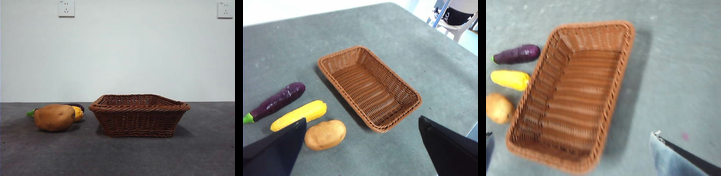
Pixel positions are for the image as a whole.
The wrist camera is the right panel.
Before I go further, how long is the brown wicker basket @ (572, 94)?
27.5 centimeters
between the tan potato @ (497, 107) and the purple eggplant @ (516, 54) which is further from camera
The purple eggplant
